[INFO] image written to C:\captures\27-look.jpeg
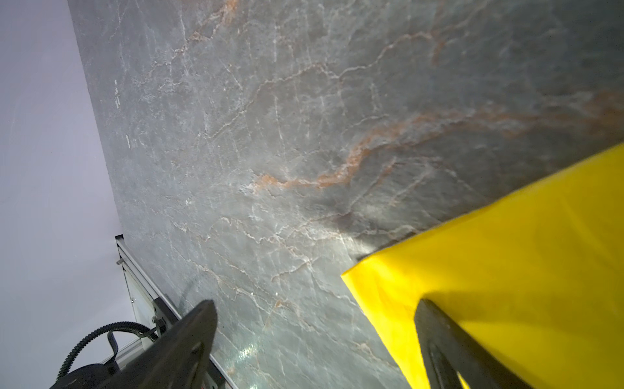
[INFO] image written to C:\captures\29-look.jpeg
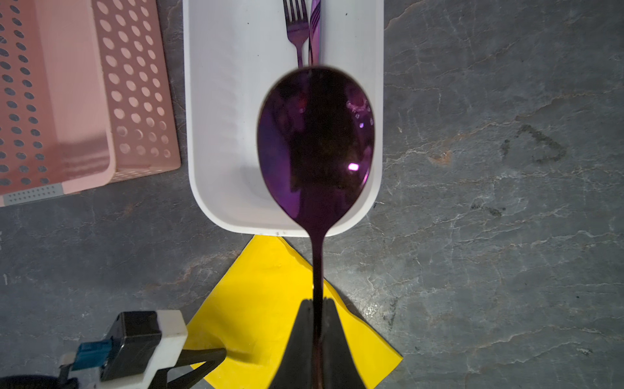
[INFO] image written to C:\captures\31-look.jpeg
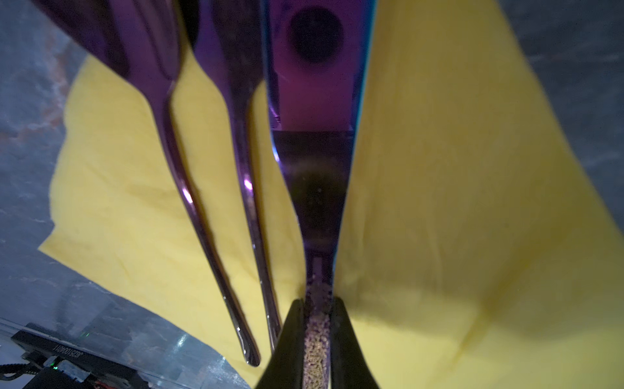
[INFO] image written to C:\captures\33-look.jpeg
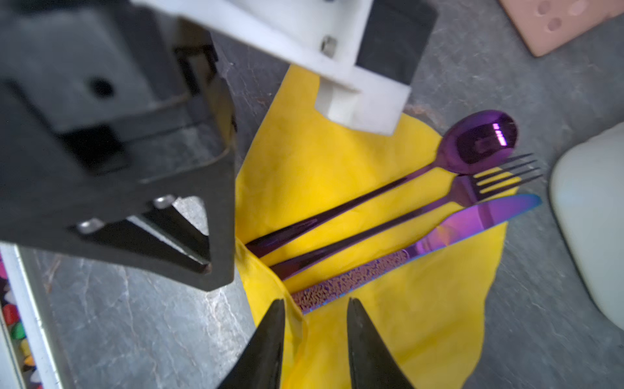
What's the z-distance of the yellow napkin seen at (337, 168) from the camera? 0.157 m
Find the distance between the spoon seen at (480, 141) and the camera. 0.154 m
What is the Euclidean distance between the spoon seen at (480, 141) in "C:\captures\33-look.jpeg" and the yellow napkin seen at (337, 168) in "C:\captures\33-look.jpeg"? 0.102 m
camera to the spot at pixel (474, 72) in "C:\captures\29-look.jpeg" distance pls 0.203 m
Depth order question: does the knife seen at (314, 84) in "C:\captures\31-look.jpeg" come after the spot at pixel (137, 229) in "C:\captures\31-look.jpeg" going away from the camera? Nope
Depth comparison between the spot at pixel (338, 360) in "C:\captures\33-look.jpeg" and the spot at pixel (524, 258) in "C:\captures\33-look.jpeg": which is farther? The spot at pixel (524, 258) in "C:\captures\33-look.jpeg"
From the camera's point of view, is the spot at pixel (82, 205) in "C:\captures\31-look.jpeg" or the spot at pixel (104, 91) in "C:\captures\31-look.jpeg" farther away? The spot at pixel (82, 205) in "C:\captures\31-look.jpeg"
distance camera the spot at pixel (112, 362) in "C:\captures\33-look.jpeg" 0.129 m
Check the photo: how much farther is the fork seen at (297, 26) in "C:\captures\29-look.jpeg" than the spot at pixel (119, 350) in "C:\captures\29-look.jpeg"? 0.077 m
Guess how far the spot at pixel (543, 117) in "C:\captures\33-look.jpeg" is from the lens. 0.189 m
